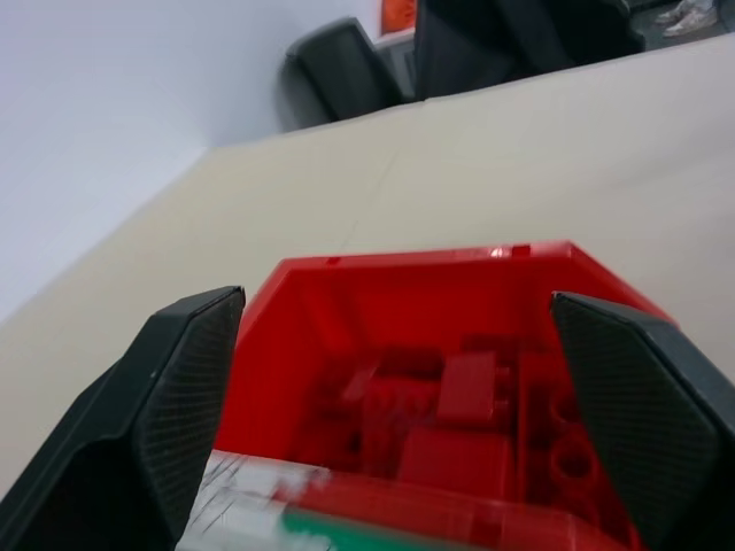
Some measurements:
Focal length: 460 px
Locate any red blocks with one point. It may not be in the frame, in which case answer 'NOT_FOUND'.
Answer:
(442,402)
